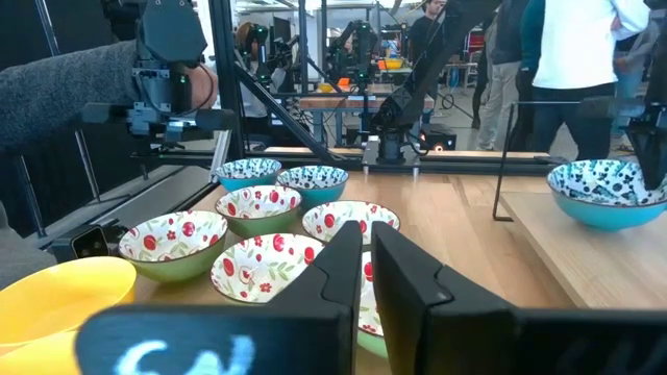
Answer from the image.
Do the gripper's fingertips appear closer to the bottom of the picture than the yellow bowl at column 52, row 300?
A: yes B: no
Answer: B
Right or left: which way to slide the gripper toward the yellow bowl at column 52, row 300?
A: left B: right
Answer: A
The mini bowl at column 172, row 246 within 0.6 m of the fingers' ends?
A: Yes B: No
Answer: A
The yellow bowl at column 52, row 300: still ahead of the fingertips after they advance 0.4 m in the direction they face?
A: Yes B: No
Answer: B
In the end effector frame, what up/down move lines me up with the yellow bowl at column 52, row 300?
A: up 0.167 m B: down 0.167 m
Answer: B
